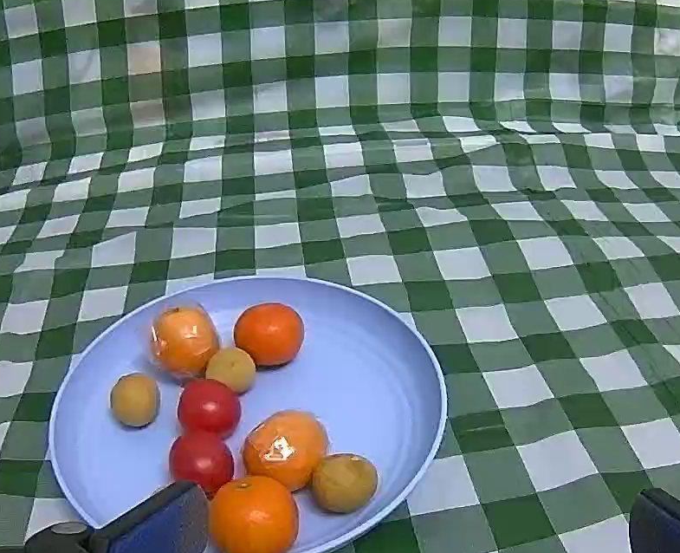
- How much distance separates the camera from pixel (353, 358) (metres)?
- around 0.366 m
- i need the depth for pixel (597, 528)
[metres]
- around 0.263 m
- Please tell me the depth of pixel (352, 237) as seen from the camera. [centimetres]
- around 47.3 cm
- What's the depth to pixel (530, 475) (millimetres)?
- around 298 mm
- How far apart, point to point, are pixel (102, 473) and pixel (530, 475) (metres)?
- around 0.214 m
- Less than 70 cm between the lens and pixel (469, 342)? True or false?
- true
